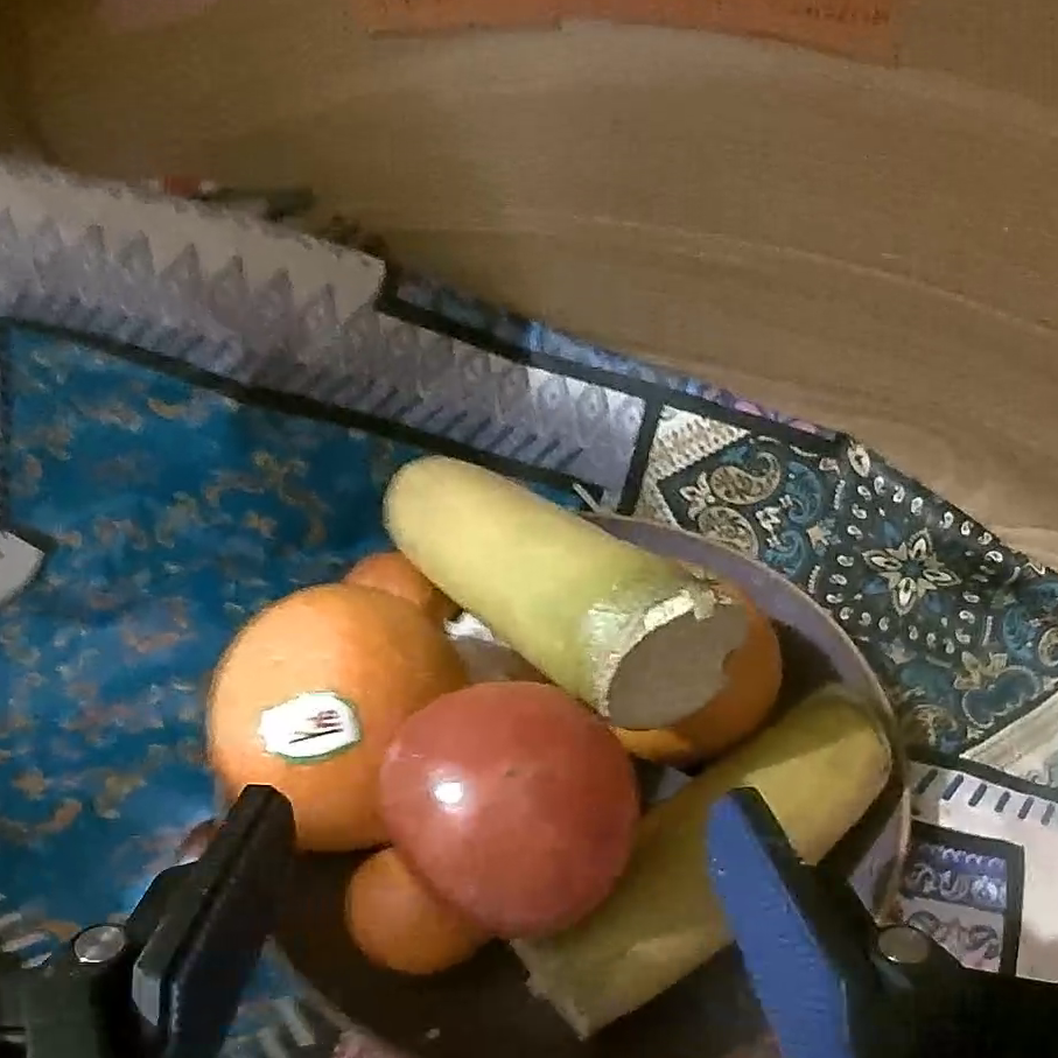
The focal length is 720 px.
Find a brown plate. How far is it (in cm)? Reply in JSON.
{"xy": [475, 1021], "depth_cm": 14.5}
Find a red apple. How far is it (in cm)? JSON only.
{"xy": [508, 789], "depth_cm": 11.6}
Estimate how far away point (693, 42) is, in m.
0.178
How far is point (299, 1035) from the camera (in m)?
0.153
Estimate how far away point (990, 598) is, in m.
0.231
